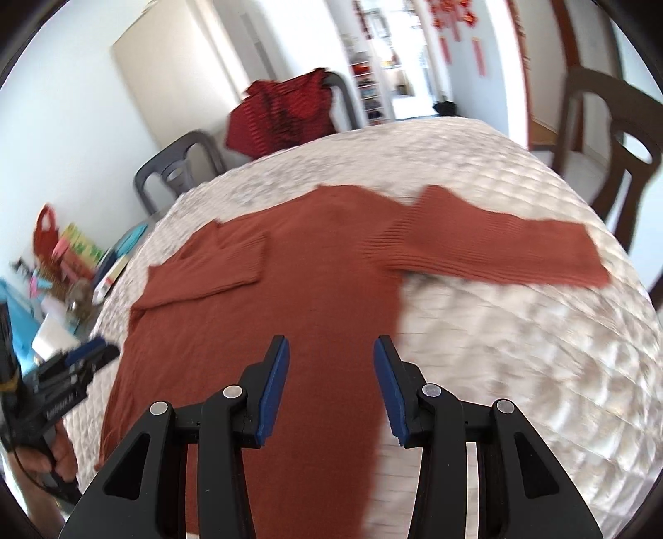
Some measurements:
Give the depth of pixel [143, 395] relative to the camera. 0.180 m
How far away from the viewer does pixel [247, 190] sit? 0.454 m
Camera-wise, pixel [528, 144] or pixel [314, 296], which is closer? Pixel [314, 296]
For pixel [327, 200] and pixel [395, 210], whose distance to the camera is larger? Pixel [327, 200]
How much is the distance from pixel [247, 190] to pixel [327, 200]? 0.238 m
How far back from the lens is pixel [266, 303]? 0.214 m
